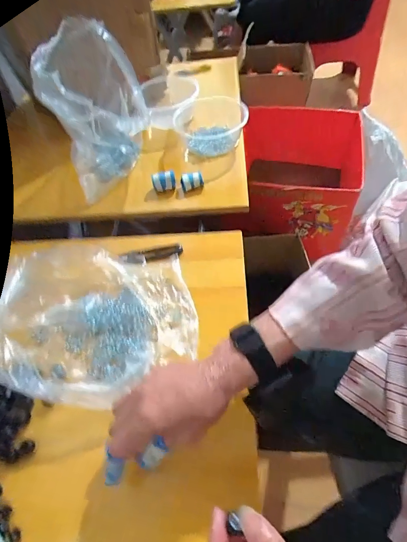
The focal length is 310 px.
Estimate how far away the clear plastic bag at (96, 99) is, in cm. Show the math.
Endpoints: (58, 28), (129, 173)
Physical size ≈ 28.6 cm
Size in the image = √((129 − 58)² + (173 − 28)²) = 161 px
Depth = focal length × physical size / size in the image = 310 × 28.6 / 161 = 55.1 cm
